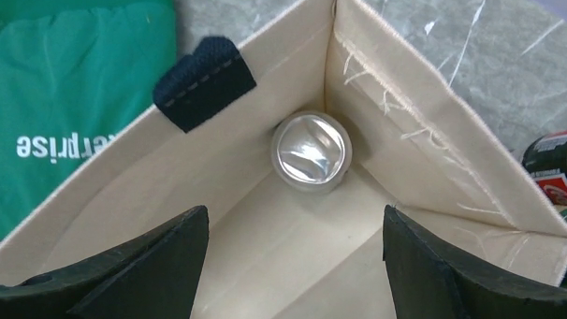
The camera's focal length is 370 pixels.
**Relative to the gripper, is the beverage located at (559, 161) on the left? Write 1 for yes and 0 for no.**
0

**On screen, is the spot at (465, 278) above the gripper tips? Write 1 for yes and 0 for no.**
0

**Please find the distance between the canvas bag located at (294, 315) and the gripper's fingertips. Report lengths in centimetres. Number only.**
23.9

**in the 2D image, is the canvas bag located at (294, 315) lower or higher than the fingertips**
lower

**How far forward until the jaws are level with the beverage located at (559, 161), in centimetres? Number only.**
8.7

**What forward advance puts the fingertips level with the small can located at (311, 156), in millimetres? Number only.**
82

